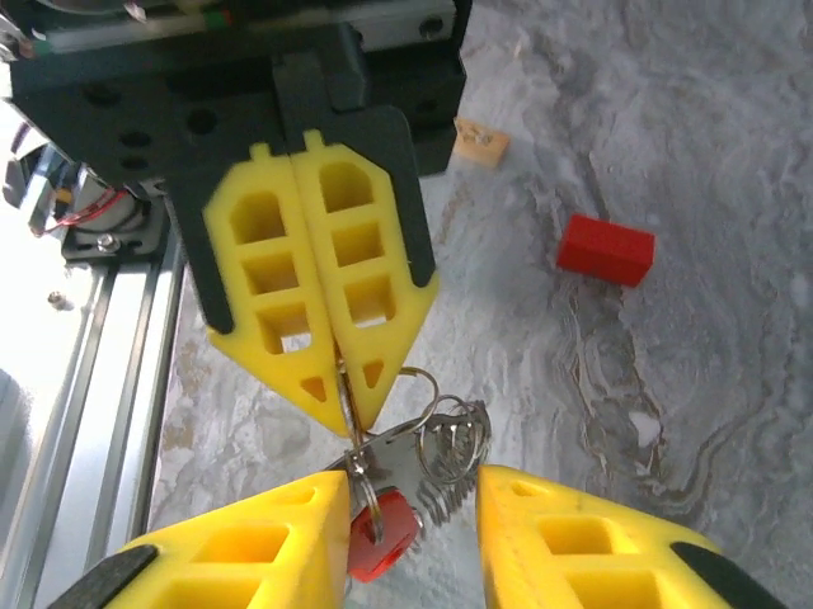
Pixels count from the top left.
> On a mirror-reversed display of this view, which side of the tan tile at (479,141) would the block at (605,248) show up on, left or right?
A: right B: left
B: left
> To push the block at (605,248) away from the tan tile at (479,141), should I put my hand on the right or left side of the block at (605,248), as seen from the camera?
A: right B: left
B: left
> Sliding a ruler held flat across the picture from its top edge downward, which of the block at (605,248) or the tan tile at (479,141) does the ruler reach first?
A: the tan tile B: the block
A: the tan tile
